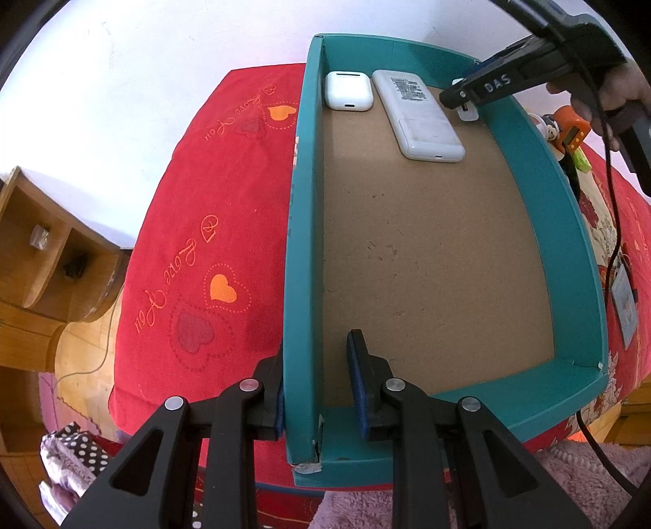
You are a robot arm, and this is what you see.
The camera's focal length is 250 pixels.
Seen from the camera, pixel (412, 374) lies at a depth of 12.1 cm.
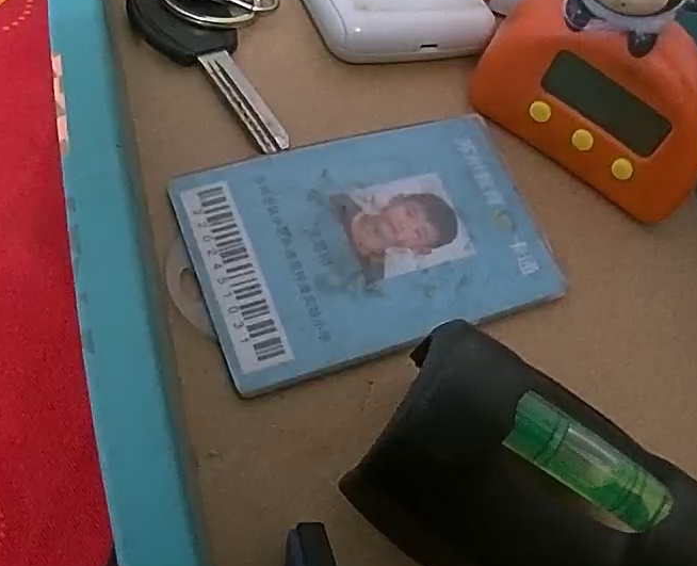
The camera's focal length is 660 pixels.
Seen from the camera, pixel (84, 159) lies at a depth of 8.9 cm.
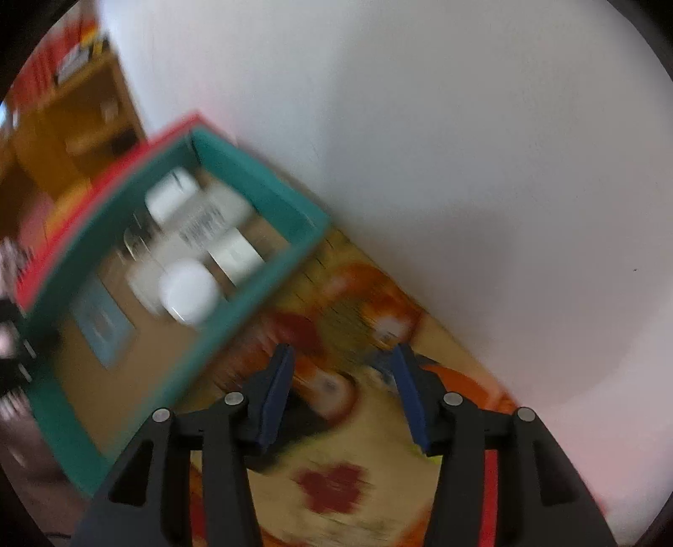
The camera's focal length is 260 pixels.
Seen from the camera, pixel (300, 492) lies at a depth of 16.4 cm.
